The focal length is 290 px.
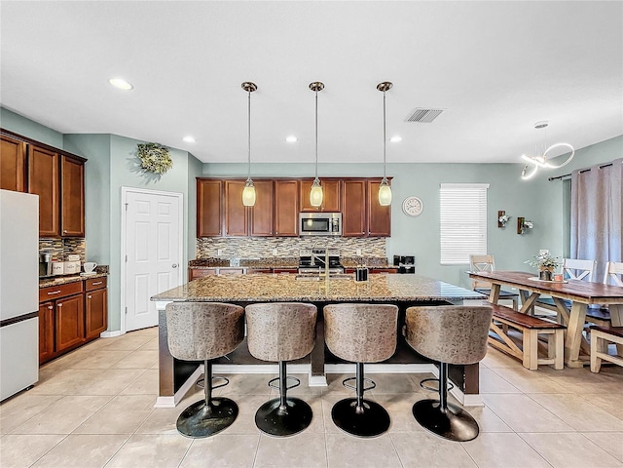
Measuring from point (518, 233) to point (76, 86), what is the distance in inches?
266

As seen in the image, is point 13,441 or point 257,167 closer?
point 13,441

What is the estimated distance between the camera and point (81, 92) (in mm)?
2771

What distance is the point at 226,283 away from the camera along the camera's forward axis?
109 inches

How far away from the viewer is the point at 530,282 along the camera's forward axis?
131 inches

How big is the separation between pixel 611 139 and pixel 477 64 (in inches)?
132

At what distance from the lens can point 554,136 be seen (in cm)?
395

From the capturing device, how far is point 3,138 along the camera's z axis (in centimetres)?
286

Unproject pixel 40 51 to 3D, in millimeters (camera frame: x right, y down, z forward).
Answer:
(-2000, -1347, 2133)

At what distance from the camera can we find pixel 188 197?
4723 mm

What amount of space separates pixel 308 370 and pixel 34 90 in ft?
12.2

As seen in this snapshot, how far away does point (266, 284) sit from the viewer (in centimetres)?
269

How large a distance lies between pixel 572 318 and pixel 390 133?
287cm

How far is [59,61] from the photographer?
7.45 feet

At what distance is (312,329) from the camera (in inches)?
79.9

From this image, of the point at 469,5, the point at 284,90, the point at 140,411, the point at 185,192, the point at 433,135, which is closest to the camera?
the point at 469,5

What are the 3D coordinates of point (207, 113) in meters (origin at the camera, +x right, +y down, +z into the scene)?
(-1.16, -1.35, 3.24)

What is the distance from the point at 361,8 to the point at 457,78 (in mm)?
1235

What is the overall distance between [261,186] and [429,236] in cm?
323

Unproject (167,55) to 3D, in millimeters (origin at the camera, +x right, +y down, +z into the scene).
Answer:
(-1080, -1343, 2174)

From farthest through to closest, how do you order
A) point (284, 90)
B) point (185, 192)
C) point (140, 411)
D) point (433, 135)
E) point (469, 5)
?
point (185, 192), point (433, 135), point (284, 90), point (140, 411), point (469, 5)

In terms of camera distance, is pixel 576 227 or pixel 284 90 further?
pixel 576 227

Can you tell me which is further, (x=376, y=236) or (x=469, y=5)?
(x=376, y=236)
